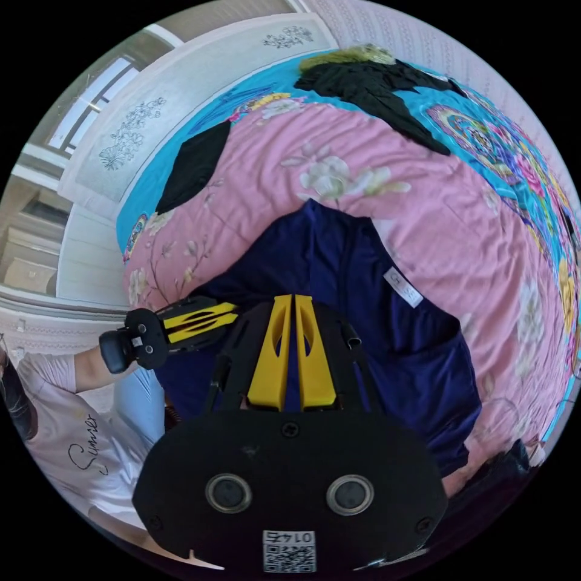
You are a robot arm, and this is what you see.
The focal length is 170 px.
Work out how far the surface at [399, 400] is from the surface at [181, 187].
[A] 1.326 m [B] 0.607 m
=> B
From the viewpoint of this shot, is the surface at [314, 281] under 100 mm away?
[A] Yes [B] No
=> B
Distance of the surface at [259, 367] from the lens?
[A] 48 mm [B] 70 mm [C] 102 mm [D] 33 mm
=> B
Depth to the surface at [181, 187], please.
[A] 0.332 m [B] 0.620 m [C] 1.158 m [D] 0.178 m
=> A
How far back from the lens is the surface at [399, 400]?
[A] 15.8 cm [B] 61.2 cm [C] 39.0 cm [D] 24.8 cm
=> A
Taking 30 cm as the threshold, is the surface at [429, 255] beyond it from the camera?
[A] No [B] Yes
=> A
